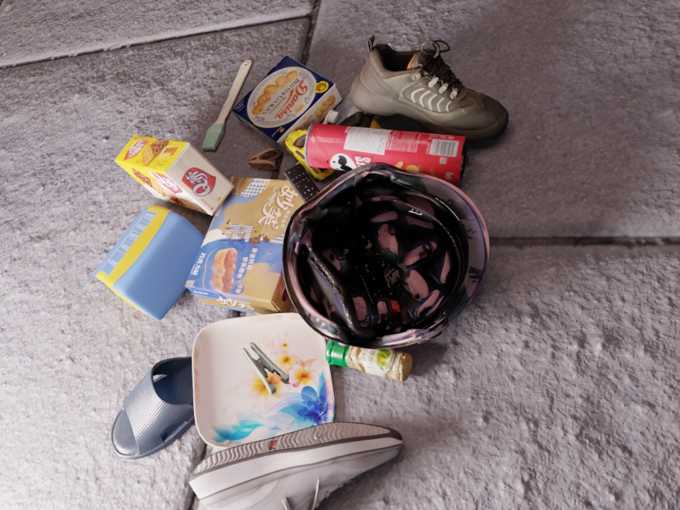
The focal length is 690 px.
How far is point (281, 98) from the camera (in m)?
1.183
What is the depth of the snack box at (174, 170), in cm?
113.8
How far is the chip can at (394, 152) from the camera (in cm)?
102.2
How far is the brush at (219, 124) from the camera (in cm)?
129.3
